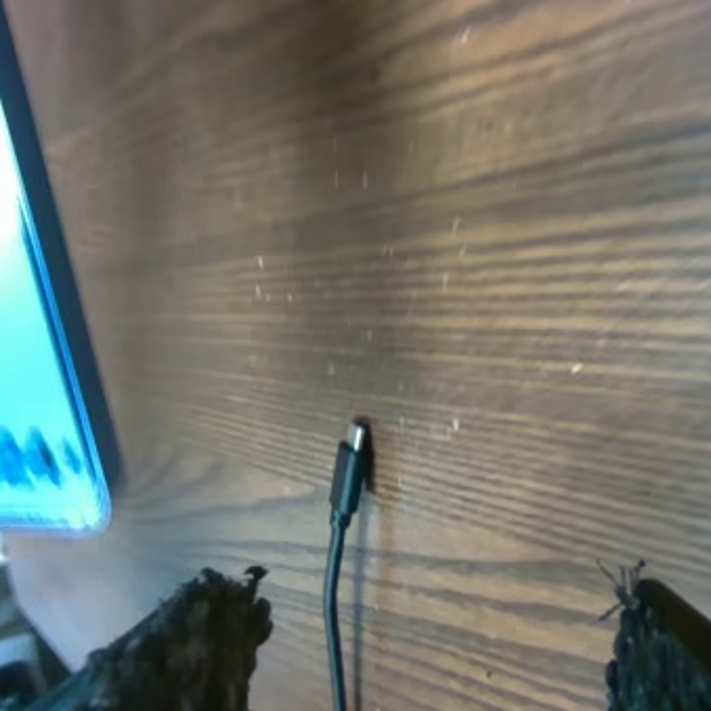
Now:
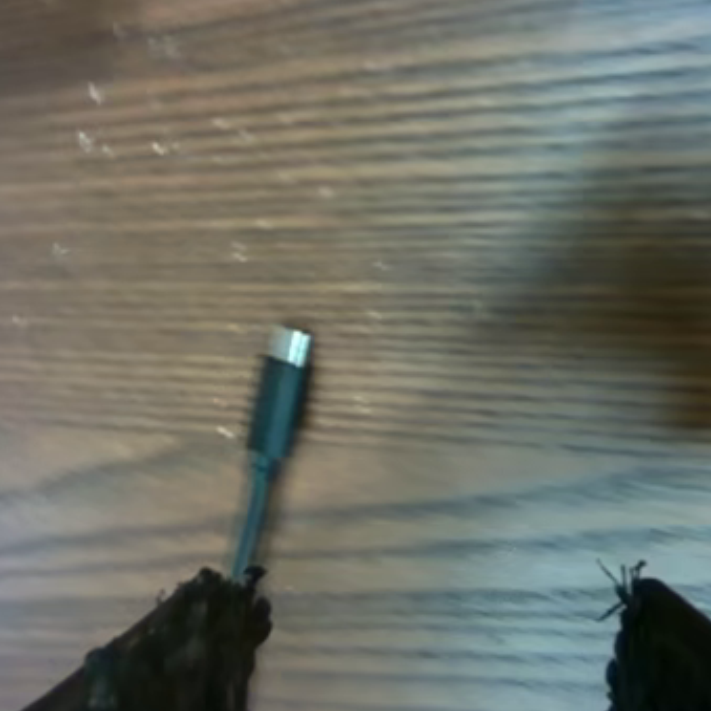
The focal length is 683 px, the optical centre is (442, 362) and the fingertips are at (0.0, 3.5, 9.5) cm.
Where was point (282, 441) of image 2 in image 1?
[349, 501]
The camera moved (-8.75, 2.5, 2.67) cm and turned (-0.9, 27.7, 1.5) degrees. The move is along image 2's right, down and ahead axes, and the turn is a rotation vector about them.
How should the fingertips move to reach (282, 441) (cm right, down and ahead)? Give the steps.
Match in image 1: (349, 501)
Lens distortion: small
Without the rotation = (349, 501) rotated by (0.9, -27.7, -1.5) degrees = (-38, 526)
Shift in x = -38 - 282 = -320 px
Pixels from centre = -38 - 442 = -480 px
Depth = (focal length * move right - pixels from centre * move ahead) / shift = (683 * (-8.75) - (-480) * 2.67) / (-320) = (-5976.25 - (-1281.6)) / (-320) = -4694.65 / (-320) = 14.7 cm
Right of the camera = (x - centre x) * depth / focal length = (282 - 442) * 14.7 / 683 = -3.4 cm
Down from the camera = (y - centre y) * depth / focal length = (441 - 362) * 14.7 / 683 = 1.7 cm
Offset = (right, down, depth) - fingertips = (-3.4, 1.7, 14.7) - (0.0, 3.5, 9.5) = (-3.4, -1.8, 5.2) cm
Would the fingertips close on that exact spot? no
